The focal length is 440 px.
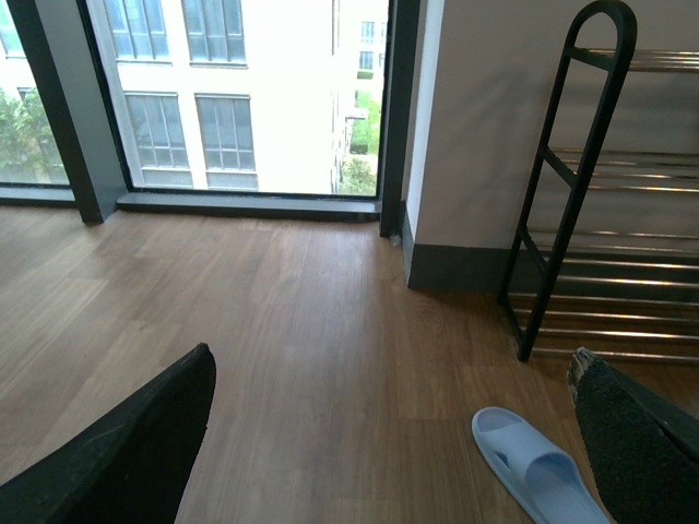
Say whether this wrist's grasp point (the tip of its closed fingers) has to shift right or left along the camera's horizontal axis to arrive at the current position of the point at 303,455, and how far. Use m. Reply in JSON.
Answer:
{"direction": "left", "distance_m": 0.077}

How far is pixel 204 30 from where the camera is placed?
1.297 m

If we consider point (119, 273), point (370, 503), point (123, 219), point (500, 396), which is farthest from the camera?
point (123, 219)

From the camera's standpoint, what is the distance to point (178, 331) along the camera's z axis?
2.855 feet

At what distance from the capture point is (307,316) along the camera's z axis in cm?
91.1

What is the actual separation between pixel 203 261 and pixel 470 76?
2.418 feet

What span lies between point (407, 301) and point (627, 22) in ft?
2.000

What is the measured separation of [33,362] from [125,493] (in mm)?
922

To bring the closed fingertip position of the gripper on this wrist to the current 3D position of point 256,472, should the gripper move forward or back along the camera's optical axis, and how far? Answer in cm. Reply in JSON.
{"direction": "forward", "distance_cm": 52.1}

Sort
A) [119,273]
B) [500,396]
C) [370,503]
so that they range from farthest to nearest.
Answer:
1. [119,273]
2. [500,396]
3. [370,503]

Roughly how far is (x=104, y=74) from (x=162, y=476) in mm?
1514

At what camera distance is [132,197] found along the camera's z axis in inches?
56.03

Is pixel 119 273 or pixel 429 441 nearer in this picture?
pixel 429 441

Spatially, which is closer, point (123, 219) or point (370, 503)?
point (370, 503)

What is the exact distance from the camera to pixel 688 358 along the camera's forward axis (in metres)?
0.803

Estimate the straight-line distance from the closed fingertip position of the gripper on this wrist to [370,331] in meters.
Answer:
0.777

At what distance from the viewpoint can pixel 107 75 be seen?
4.230 feet

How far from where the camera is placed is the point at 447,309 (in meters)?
0.928

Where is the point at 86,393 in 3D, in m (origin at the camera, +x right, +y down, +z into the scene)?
(-0.448, 0.215, 0.738)

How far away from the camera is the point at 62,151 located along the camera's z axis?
122.7 centimetres

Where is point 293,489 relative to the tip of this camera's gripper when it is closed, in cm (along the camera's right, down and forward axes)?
(-8.6, 28.7, 50.0)

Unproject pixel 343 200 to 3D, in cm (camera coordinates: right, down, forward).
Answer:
(-1.8, -22.3, 144.7)

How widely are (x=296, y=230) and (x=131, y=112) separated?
74.6cm

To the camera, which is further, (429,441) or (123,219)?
(123,219)

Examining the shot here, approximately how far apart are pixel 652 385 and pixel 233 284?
0.859m

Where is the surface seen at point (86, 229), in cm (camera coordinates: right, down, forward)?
(-74.8, -10.8, 123.6)

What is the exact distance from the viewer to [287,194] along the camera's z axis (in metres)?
1.475
